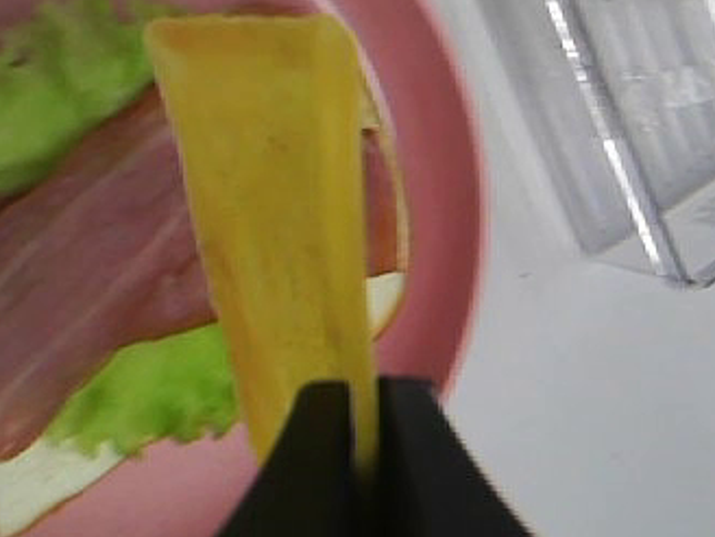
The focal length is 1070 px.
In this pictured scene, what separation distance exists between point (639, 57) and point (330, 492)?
31.5cm

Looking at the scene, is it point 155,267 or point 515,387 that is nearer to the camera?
point 155,267

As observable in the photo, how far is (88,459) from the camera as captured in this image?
274mm

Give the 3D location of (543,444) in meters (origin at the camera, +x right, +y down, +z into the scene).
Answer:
(0.063, 0.059, 0.369)

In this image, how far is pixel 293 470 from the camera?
9.7 cm

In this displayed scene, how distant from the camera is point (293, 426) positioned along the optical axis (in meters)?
0.106

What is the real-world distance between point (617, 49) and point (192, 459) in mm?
200

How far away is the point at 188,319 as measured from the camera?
0.917 feet

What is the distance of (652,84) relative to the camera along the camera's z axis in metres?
0.380

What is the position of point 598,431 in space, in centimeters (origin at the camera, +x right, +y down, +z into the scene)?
(8.3, 5.6, 37.9)

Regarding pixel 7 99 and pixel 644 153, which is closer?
pixel 7 99

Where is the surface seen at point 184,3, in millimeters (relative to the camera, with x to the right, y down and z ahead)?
(-49, -75, 299)

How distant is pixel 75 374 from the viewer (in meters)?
0.264

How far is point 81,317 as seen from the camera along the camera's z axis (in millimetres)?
261

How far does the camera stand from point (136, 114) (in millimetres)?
269

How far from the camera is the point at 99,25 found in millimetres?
268

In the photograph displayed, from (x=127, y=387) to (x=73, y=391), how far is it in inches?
0.57

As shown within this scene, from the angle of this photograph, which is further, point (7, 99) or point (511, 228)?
point (511, 228)

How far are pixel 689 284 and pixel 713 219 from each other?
4.7 centimetres

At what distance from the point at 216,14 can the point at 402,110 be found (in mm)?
62

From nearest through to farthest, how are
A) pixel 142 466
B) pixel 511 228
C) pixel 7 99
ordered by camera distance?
pixel 7 99 → pixel 142 466 → pixel 511 228

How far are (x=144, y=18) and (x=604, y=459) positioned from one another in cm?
21.9

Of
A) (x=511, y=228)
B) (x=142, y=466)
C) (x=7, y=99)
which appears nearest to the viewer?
(x=7, y=99)
